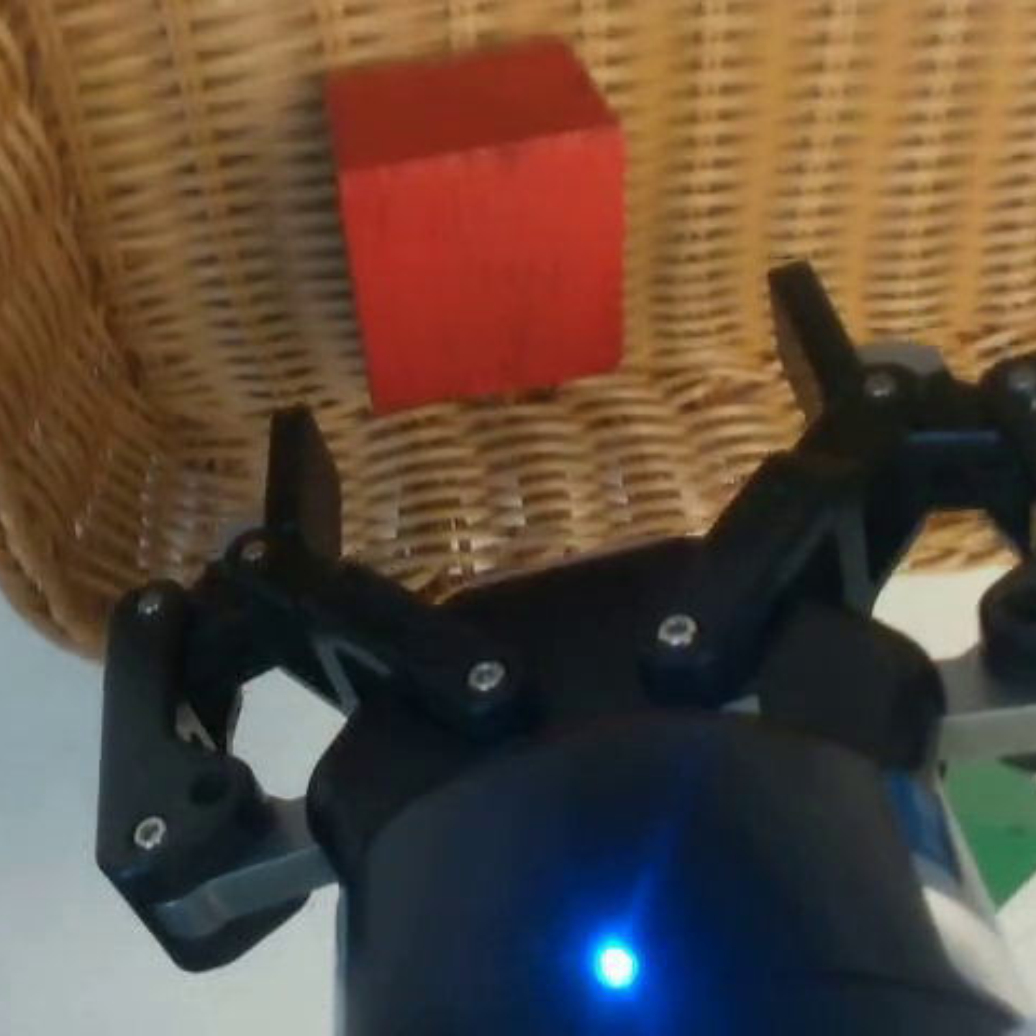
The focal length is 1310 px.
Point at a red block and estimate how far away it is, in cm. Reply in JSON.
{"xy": [482, 160], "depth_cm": 22.3}
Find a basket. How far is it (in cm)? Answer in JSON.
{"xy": [76, 203], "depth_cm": 27.9}
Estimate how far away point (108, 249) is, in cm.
28.4
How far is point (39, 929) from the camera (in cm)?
45.9
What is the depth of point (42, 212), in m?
0.270
